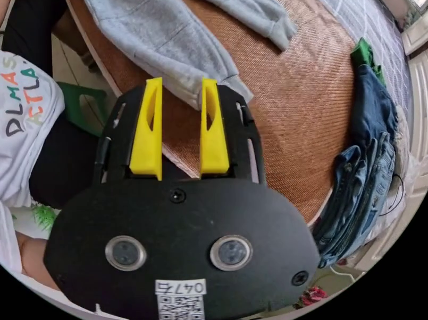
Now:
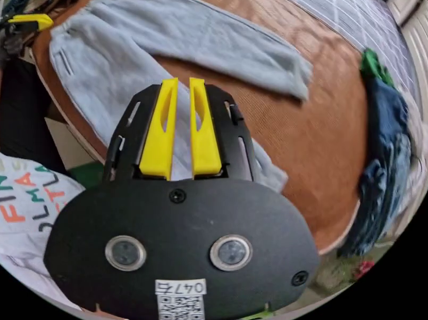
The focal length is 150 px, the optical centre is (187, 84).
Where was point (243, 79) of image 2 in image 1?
[228, 8]
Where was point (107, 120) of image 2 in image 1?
[108, 9]
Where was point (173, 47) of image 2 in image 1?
out of view
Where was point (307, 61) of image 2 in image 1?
[293, 21]
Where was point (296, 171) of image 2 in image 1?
[263, 100]
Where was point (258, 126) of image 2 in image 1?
[231, 44]
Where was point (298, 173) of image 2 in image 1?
[264, 103]
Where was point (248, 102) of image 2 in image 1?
[227, 24]
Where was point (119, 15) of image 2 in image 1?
out of view
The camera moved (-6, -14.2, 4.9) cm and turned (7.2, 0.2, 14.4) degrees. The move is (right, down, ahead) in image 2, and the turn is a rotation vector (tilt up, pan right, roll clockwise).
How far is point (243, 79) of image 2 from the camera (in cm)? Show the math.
Match in image 1: (228, 8)
Lens distortion: too large to triangulate
Depth by eye ≈ 28.5 cm
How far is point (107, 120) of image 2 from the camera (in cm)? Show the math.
Match in image 1: (108, 9)
Lens distortion: too large to triangulate
Depth by eye ≈ 24.3 cm
